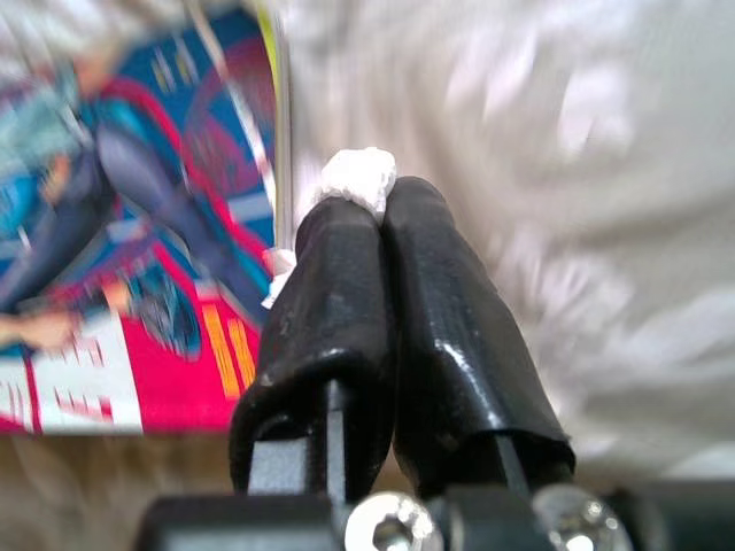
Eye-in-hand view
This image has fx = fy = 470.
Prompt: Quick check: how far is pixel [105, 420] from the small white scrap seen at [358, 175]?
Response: approximately 6.4 inches

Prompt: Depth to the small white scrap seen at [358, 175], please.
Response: approximately 3.5 inches

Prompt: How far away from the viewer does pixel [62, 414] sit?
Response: approximately 7.2 inches

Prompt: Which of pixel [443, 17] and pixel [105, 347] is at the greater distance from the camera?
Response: pixel [105, 347]

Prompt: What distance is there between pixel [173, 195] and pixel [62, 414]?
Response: approximately 3.9 inches

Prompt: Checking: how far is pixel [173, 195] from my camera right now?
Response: approximately 6.8 inches

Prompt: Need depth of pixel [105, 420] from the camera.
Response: approximately 7.3 inches

